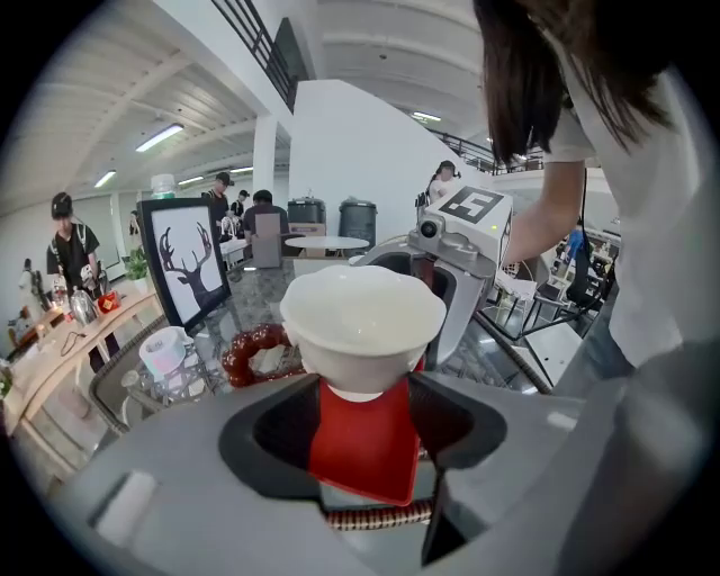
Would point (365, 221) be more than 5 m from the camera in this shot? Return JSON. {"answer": false}
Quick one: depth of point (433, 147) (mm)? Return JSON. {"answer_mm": 2450}
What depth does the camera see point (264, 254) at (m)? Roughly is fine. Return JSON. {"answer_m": 0.47}
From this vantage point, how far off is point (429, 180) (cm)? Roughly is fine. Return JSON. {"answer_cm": 268}
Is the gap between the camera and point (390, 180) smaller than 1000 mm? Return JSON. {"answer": false}
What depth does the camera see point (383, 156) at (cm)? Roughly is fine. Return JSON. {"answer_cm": 249}
